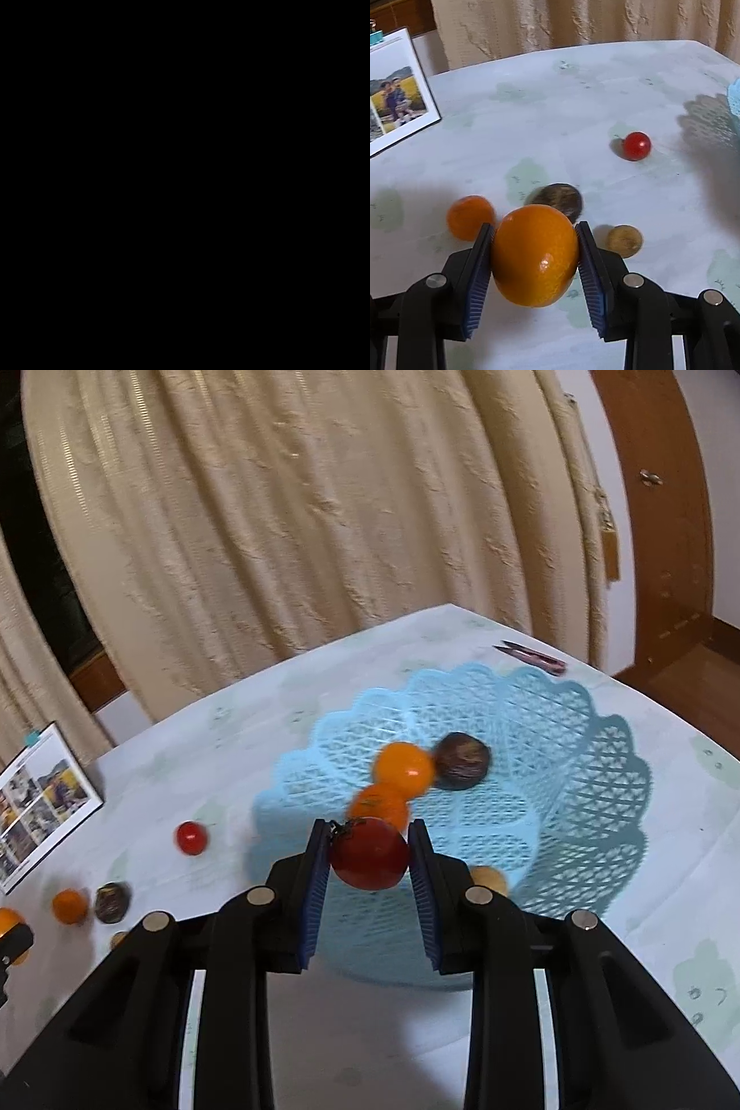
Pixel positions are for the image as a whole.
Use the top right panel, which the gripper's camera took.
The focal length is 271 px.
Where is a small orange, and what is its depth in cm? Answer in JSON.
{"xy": [469, 217], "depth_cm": 19.9}
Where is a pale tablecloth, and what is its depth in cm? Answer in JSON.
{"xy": [538, 99], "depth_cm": 37.1}
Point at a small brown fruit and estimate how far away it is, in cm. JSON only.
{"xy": [623, 240], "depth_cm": 17.8}
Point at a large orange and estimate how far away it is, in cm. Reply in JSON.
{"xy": [534, 255], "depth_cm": 9.4}
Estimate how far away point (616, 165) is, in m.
0.261
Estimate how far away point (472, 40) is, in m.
0.623
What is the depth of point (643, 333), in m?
0.053
